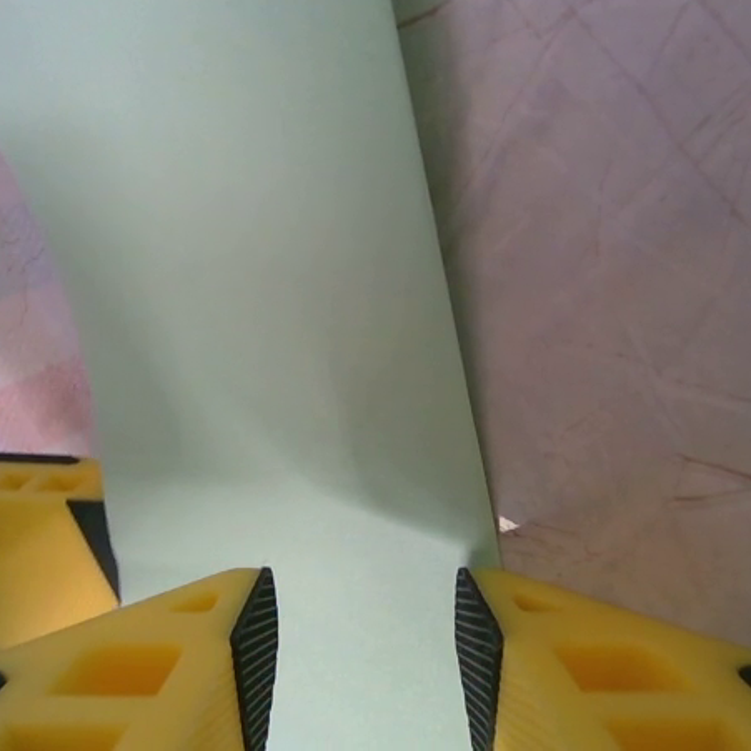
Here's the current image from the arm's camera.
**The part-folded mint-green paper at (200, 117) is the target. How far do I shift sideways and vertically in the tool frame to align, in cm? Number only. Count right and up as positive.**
(-2.2, 6.2)

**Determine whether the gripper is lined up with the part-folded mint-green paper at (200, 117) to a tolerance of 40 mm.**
no

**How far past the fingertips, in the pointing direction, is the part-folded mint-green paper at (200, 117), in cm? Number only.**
2.3

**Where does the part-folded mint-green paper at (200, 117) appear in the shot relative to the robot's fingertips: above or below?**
above

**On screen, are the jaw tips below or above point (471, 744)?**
above

